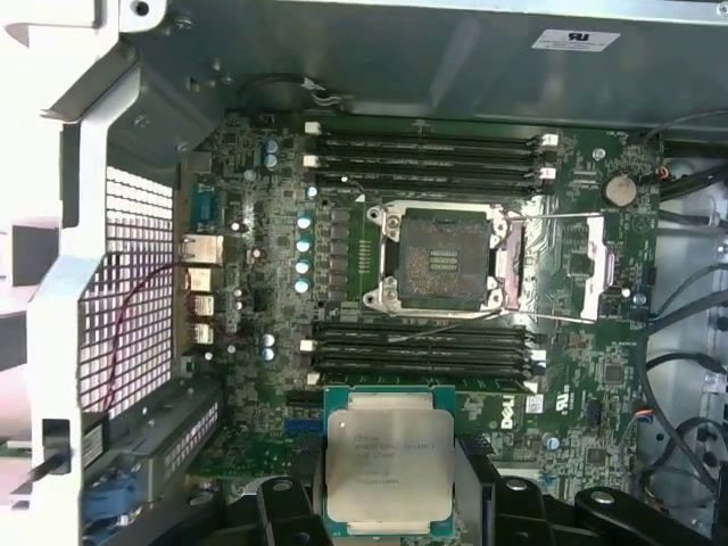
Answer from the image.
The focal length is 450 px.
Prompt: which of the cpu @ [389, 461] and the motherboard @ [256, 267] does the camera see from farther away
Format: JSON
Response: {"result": "motherboard"}

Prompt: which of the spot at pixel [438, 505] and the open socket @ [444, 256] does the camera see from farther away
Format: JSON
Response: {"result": "open socket @ [444, 256]"}

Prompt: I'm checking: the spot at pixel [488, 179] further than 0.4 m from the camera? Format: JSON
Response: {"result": false}

